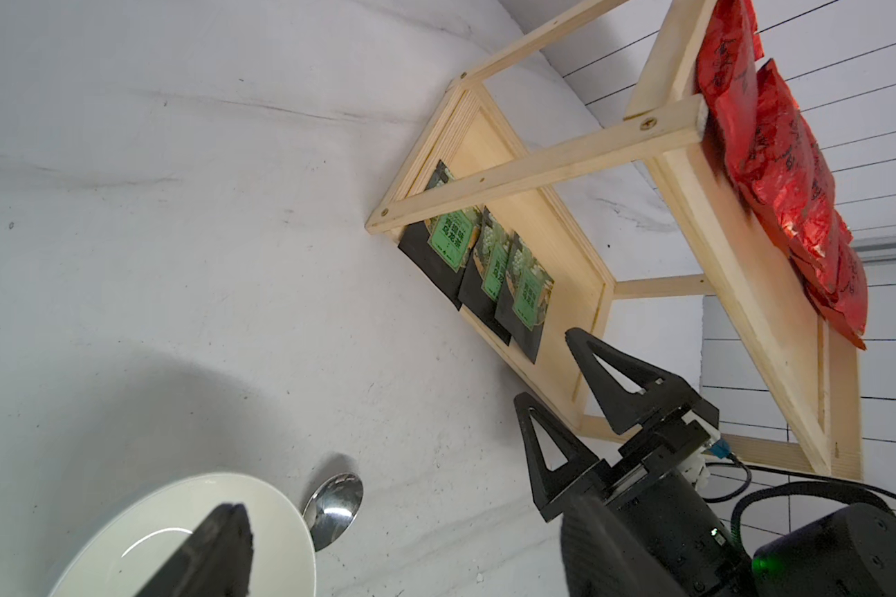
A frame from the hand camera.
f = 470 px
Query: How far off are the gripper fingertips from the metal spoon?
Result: 0.222m
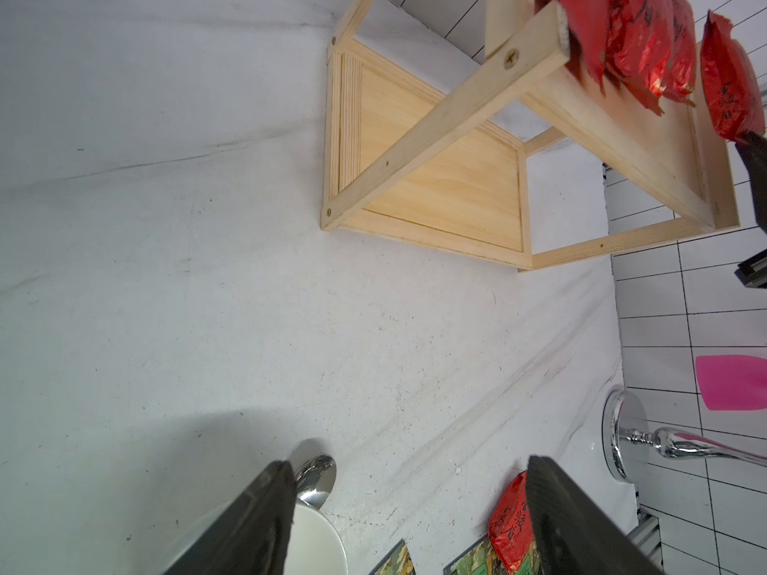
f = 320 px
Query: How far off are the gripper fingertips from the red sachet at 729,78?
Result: 0.315m
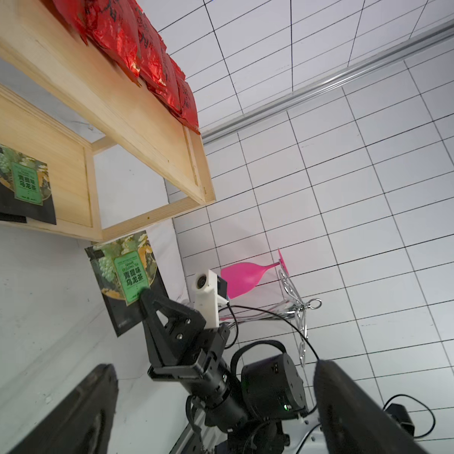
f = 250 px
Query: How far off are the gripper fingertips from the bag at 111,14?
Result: 0.237m
